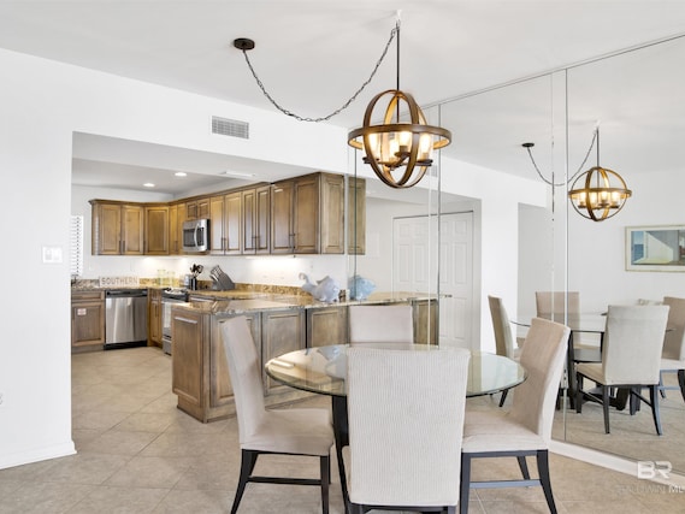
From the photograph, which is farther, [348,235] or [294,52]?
[348,235]

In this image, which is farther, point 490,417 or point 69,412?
point 69,412

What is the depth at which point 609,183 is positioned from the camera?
323 centimetres

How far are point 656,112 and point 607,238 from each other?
850 mm

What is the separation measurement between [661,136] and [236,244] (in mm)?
4584

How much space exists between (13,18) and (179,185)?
473cm

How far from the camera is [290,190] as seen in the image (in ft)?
17.3

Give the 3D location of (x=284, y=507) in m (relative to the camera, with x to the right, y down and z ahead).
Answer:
(-0.30, 1.30, 2.55)

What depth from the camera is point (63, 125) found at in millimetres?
3190

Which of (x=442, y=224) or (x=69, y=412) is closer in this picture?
(x=69, y=412)

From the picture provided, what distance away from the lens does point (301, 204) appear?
203 inches

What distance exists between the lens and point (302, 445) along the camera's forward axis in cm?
228

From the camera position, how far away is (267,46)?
303cm

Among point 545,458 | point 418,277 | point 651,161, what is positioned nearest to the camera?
point 545,458

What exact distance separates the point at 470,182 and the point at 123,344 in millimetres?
5347

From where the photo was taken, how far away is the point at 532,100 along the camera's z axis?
12.1 ft

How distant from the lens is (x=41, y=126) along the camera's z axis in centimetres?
310

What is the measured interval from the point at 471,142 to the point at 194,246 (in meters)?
4.21

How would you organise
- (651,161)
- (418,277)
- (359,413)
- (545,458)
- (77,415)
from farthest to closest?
(418,277)
(77,415)
(651,161)
(545,458)
(359,413)

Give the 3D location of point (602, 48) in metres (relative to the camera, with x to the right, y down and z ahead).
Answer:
(1.63, -1.31, 3.12)

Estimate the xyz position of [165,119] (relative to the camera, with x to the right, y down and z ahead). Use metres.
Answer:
(-1.34, -1.04, 3.68)

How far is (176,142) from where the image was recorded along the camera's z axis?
372 centimetres

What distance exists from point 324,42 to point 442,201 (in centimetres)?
188
